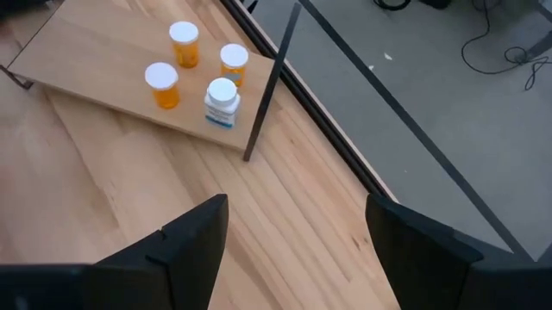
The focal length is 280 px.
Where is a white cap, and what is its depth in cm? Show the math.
Location: (161, 76)
Edge pixels: (150, 86), (171, 66)
Size in the image = √((171 - 150)² + (86 - 66)²) = 29 px
Physical size ≈ 4.3 cm
Depth = focal length · physical size / size in the image = 280 · 4.3 / 29 = 41.5 cm
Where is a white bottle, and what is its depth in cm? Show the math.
Location: (221, 96)
Edge pixels: (205, 98), (238, 106)
Size in the image = √((238 - 205)² + (106 - 98)²) = 34 px
Physical size ≈ 4.9 cm
Depth = focal length · physical size / size in the image = 280 · 4.9 / 34 = 40.4 cm
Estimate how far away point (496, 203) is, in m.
1.614
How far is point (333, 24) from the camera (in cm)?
188.3
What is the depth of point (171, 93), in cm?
42.9
